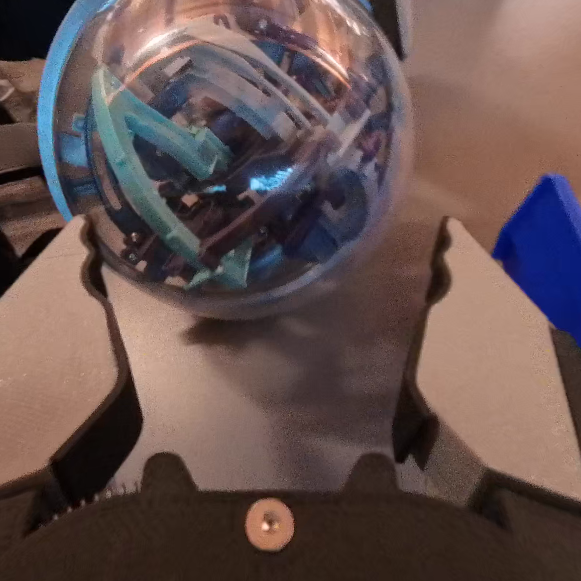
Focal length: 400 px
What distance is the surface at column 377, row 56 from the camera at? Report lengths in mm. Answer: Around 135 mm.
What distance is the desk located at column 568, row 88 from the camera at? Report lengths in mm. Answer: Around 300 mm.
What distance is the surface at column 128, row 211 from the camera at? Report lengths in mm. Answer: Around 129 mm.
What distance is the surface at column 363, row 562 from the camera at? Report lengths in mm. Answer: Around 51 mm.
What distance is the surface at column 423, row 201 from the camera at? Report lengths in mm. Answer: Around 264 mm.
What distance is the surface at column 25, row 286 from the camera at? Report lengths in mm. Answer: Around 91 mm.
